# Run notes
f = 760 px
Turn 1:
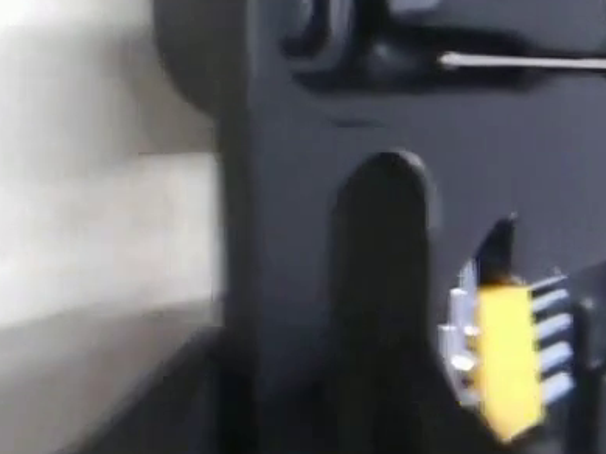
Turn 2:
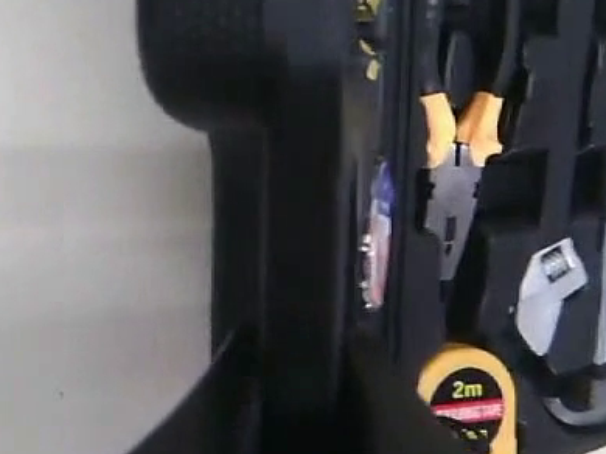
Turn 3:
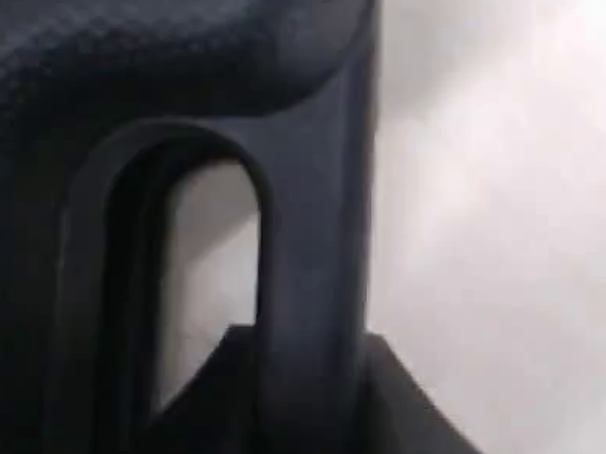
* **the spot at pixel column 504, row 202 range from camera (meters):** 0.18
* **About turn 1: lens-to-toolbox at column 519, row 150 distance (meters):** 0.15
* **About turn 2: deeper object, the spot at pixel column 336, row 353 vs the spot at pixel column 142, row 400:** spot at pixel column 142, row 400
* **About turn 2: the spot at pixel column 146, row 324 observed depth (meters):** 0.30
